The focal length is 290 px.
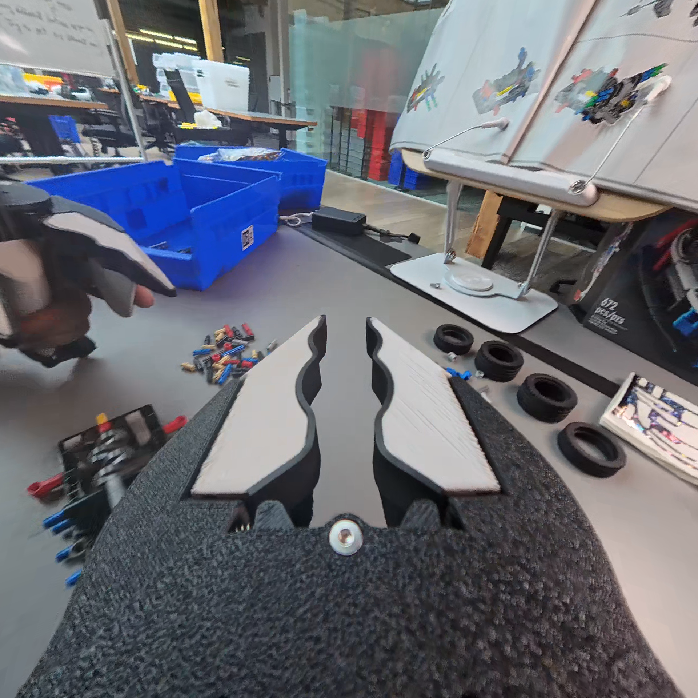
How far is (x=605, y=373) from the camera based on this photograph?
0.327 metres

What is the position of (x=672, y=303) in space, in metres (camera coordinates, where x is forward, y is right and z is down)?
(0.322, 0.355, -0.050)

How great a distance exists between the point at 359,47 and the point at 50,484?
6.022 metres

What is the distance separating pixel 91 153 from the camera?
10.539ft

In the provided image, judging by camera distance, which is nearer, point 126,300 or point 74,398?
point 126,300

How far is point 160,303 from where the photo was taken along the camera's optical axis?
1.163 feet

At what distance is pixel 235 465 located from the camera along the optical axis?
6.8 centimetres

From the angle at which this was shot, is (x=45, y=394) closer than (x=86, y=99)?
Yes

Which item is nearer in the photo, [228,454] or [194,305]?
[228,454]

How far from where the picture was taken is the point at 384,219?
3211 mm

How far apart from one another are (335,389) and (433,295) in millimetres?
235

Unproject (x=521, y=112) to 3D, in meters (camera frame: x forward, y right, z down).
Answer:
(0.317, 0.187, -0.256)

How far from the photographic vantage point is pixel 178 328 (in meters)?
0.321

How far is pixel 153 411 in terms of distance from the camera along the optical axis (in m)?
0.223

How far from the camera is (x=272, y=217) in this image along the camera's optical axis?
543 mm

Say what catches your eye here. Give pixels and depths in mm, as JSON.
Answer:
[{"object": "booklet stand", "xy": [475, 298], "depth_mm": 431}, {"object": "sticker sheet", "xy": [657, 426], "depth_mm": 259}, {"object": "assembly", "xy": [109, 450], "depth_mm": 177}]

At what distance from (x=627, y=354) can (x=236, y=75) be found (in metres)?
4.925

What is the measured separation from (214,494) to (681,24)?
0.464m
